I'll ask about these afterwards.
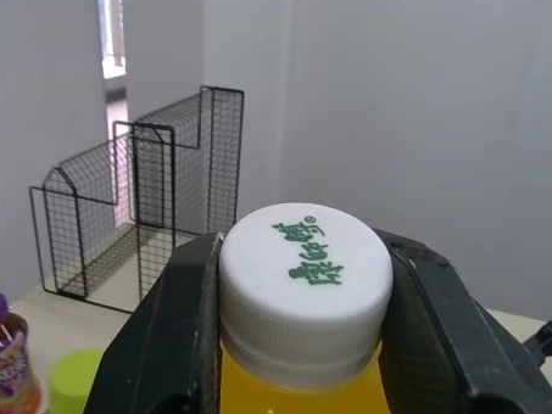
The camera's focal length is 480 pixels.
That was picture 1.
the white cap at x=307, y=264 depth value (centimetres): 8.3
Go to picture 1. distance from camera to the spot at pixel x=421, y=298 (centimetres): 7.2
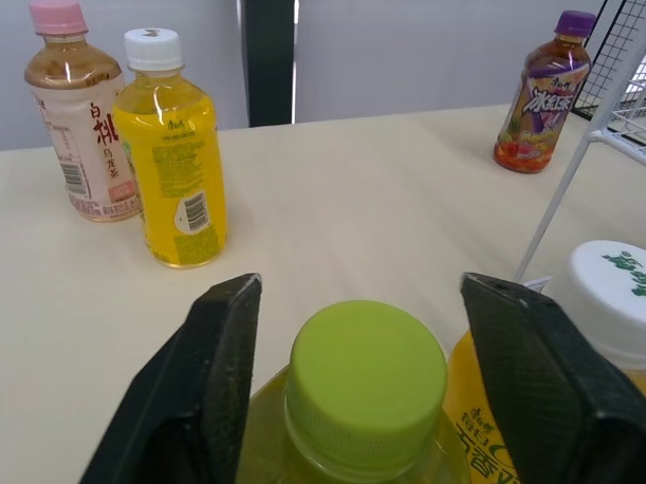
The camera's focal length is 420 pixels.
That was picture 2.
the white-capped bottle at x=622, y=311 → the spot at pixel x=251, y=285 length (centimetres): 8.1
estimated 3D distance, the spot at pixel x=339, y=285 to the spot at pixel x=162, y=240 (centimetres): 12.9
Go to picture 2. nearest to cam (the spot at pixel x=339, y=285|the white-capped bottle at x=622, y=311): white-capped bottle at x=622, y=311
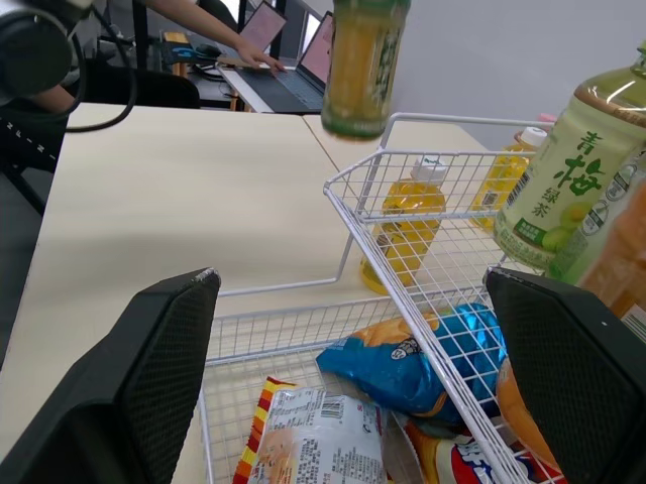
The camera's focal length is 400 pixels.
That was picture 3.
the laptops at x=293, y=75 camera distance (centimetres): 129.1
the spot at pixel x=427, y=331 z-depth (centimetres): 18.7
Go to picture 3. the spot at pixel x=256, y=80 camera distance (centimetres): 118.3
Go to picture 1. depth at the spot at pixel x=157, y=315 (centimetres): 6.7
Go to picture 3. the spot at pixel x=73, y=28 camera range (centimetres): 28.8
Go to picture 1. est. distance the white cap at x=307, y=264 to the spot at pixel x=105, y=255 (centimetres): 81.3
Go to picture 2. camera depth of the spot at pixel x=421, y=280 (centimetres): 31.7
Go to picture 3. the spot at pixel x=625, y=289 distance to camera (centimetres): 13.6
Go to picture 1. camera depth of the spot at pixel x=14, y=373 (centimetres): 49.1
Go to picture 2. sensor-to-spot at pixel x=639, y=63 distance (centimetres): 15.0
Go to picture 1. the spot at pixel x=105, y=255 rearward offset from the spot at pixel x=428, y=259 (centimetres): 75.2
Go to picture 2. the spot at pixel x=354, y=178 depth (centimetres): 42.7
